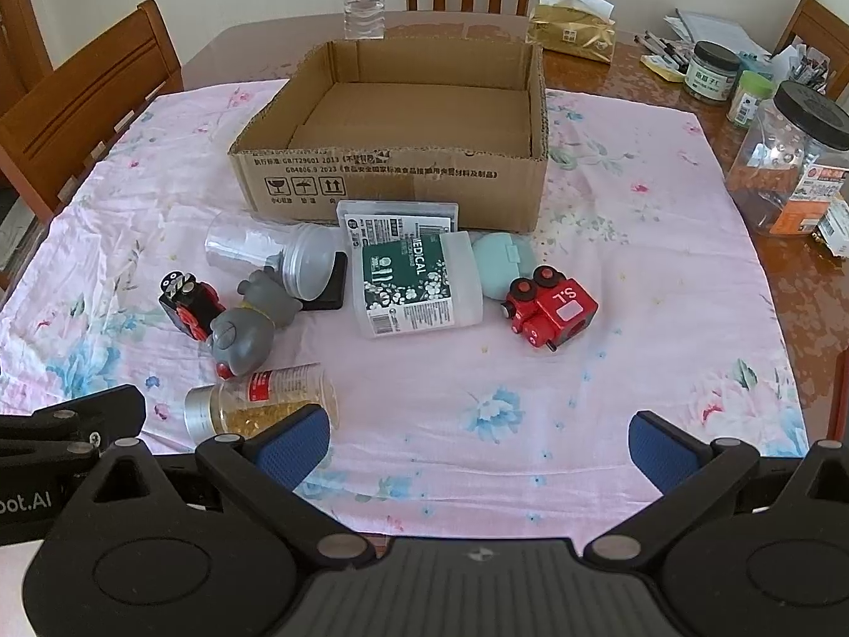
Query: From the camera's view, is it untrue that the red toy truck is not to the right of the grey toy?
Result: Yes
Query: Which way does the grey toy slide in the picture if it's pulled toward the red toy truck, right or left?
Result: Right
